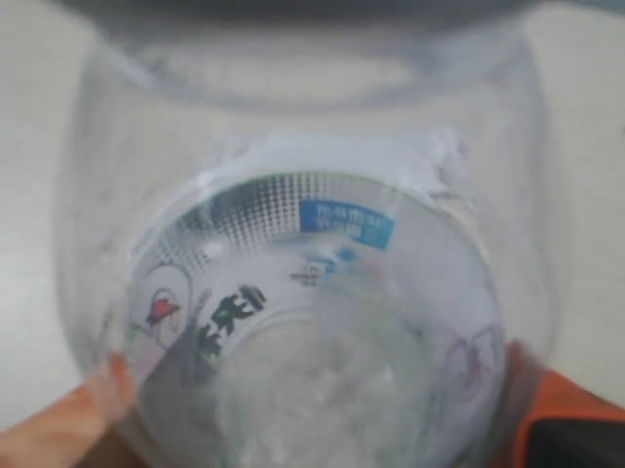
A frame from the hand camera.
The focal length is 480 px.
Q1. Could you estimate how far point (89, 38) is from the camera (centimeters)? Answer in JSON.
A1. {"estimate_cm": 51.3}

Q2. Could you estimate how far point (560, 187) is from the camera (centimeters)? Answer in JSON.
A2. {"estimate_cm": 39.1}

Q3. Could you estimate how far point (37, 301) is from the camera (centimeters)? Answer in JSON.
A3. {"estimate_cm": 34.9}

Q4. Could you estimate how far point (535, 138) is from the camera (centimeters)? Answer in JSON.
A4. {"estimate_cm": 42.2}

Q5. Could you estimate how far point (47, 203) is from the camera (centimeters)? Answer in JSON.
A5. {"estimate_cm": 40.0}

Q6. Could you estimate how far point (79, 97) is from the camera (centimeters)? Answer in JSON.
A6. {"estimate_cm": 46.3}

